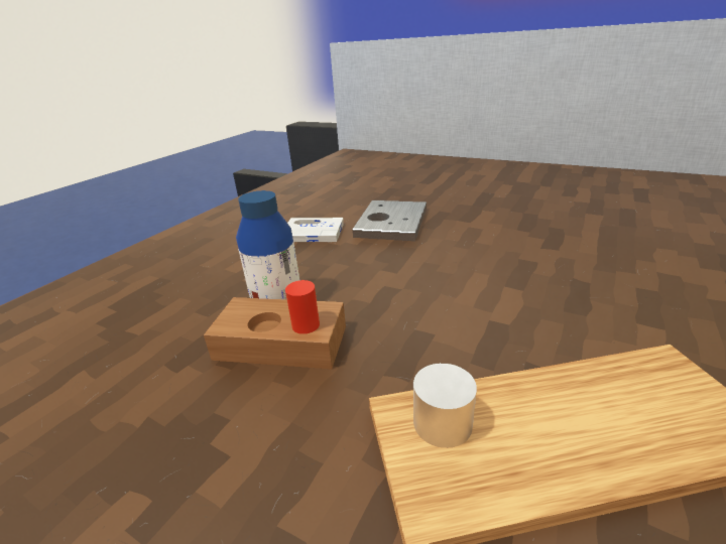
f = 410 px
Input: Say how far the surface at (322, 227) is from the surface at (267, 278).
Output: 18 centimetres
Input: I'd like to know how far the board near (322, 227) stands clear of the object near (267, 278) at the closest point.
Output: 11 centimetres
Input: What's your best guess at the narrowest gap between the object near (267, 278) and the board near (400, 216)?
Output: 13 centimetres
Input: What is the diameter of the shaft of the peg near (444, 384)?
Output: 3 centimetres
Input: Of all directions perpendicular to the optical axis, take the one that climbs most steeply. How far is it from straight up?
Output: 30 deg
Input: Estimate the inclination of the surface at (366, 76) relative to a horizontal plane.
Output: 90 deg
